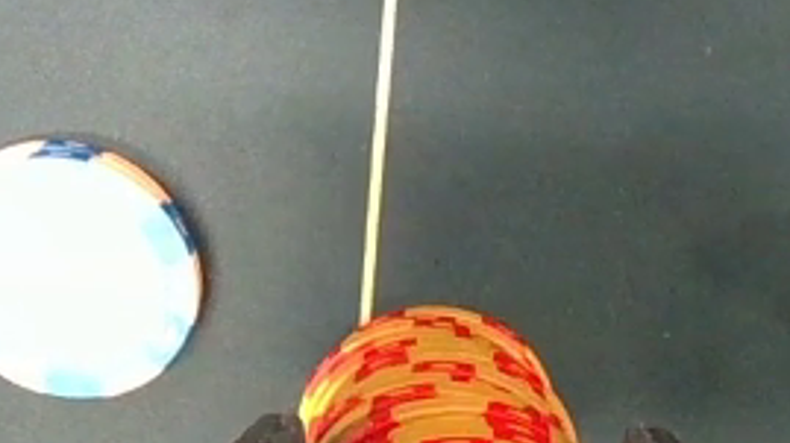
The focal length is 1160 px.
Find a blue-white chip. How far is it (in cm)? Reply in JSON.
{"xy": [66, 259], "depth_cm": 17.3}
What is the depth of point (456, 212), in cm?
17.8
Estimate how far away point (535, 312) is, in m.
0.185
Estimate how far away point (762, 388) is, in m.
0.191
